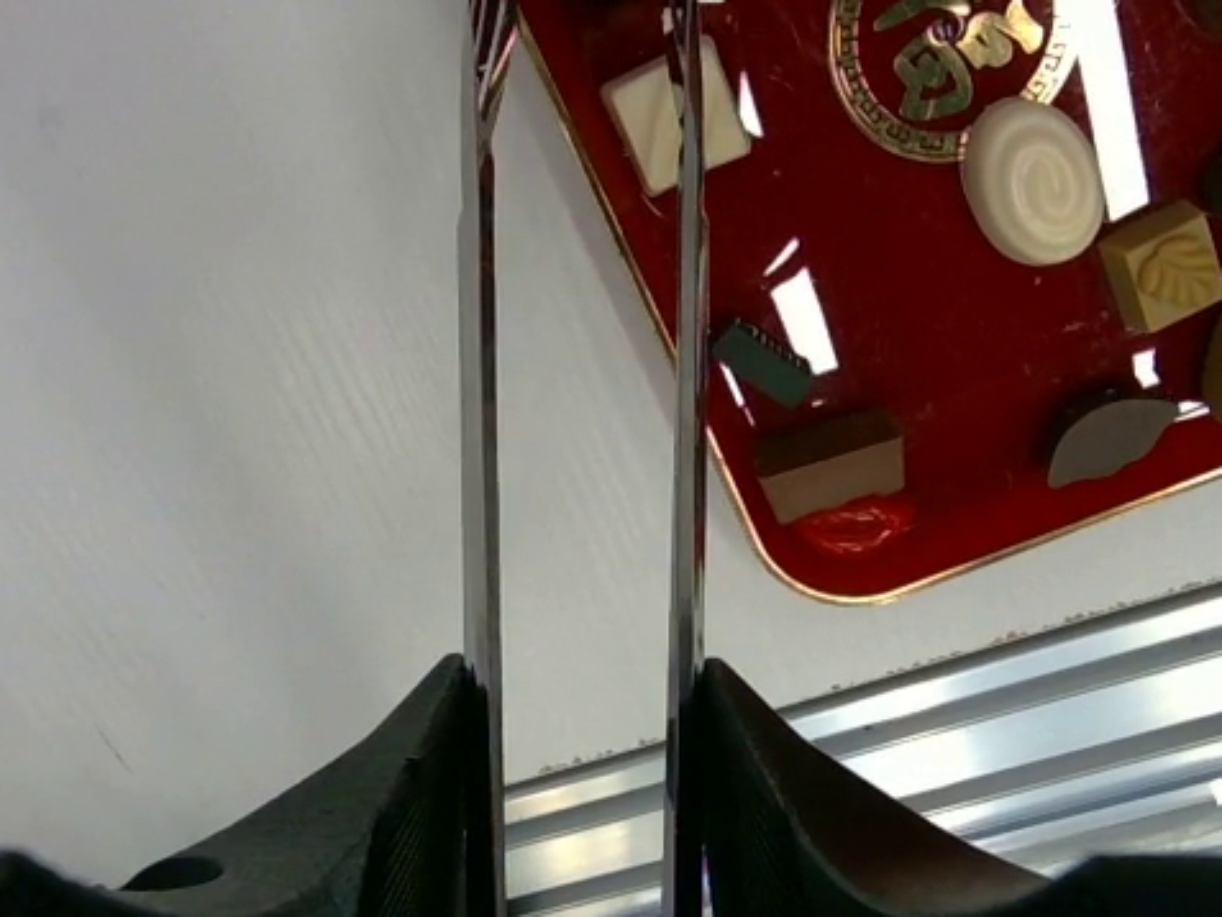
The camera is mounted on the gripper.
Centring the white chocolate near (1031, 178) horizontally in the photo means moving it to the left.
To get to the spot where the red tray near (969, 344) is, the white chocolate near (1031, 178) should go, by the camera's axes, 0.4 centimeters to the left, 3.1 centimeters down and 2.7 centimeters forward.
